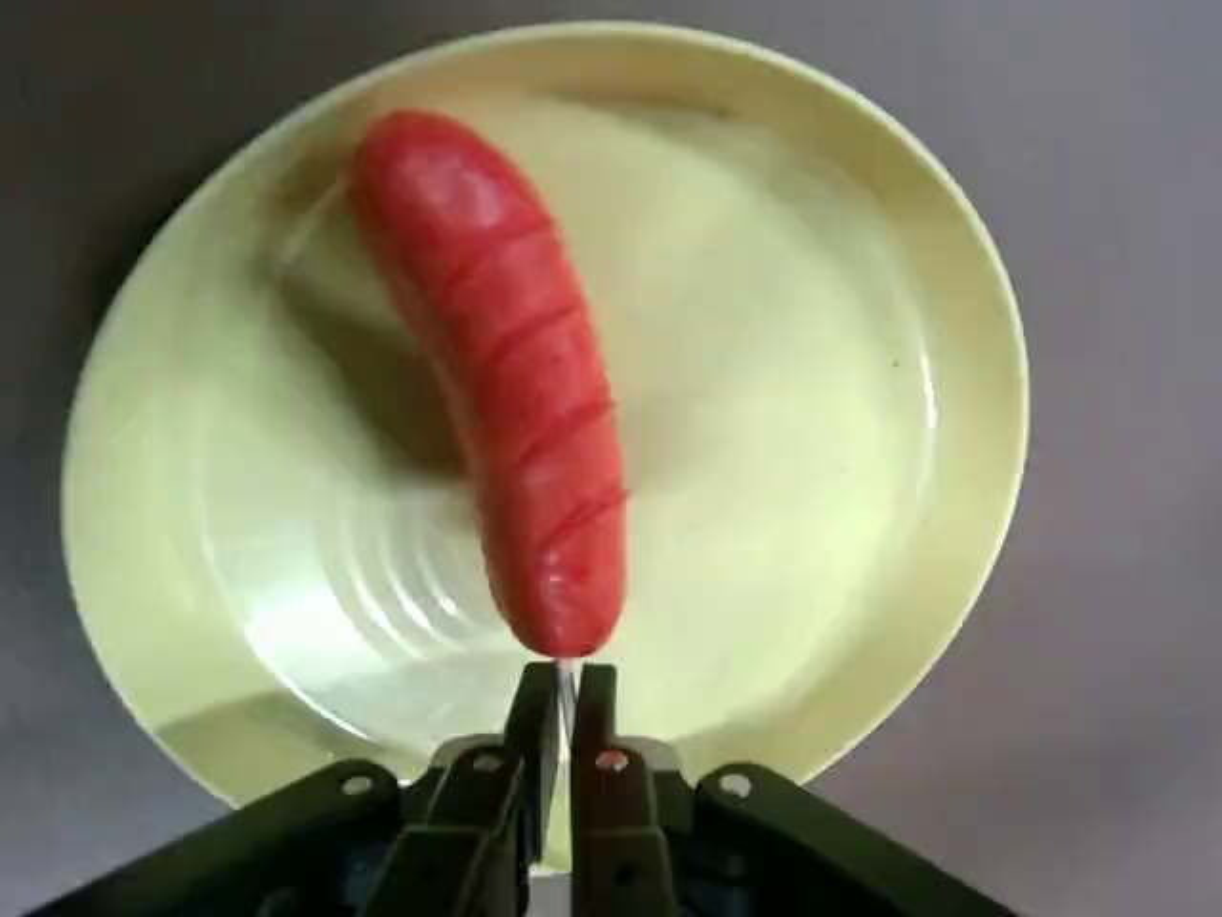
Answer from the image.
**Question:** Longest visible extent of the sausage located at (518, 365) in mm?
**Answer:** 89

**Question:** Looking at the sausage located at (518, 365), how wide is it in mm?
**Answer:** 26

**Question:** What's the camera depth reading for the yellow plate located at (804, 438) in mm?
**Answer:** 166

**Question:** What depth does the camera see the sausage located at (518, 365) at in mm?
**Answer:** 113

